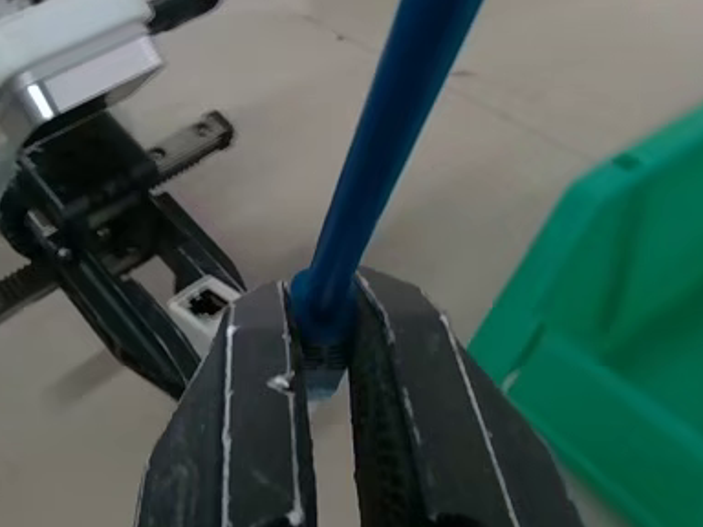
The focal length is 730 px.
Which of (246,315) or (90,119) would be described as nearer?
(246,315)

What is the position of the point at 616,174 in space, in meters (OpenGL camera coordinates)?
(0.063, 0.022, -0.183)

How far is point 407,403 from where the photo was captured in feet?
0.229

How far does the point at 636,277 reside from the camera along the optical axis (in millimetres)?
211

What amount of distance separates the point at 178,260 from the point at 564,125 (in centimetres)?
19.9

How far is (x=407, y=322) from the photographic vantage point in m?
0.081

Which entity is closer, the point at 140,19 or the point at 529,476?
the point at 529,476

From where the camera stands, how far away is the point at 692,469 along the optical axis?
181 mm

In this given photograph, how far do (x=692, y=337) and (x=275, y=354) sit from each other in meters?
0.198

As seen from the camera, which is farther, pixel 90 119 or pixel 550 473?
pixel 90 119

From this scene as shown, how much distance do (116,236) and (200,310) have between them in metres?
0.042

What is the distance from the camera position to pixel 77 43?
0.174 m

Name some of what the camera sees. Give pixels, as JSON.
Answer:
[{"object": "blue cable", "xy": [416, 75]}]

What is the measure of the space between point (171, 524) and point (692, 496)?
0.158 metres

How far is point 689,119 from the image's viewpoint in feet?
0.652

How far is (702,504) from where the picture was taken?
181mm

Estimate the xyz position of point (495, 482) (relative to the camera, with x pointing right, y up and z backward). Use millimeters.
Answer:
(12, -18, -64)

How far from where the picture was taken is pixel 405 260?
0.925ft
